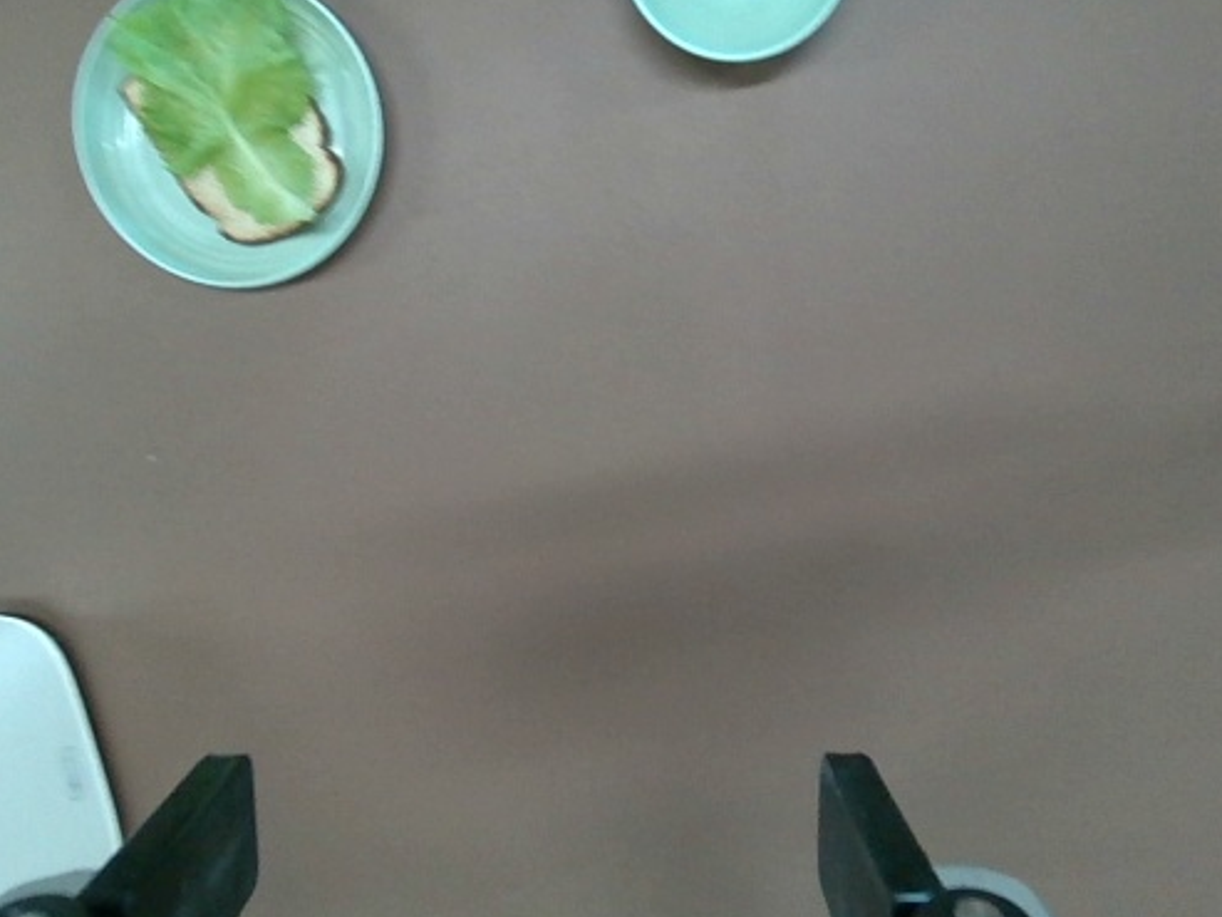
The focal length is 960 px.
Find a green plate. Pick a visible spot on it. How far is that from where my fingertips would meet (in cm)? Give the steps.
Where the fingertips would meet: pixel (539, 775), depth ~ 16.4 cm
Green plate: pixel (132, 184), depth ~ 62.8 cm
Forward = object depth - fingertip depth = 62.8 - 16.4 = 46.4 cm
Right of the fingertips ~ -29.7 cm
Down from the fingertips ~ -21.2 cm
Straight-line distance = sqrt(forward**2 + right**2 + down**2) = sqrt(46.4**2 + (-29.7)**2 + (-21.2)**2) = 59.0 cm
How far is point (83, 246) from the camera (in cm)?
64.8
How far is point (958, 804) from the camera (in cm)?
68.0
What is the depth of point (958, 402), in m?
0.635
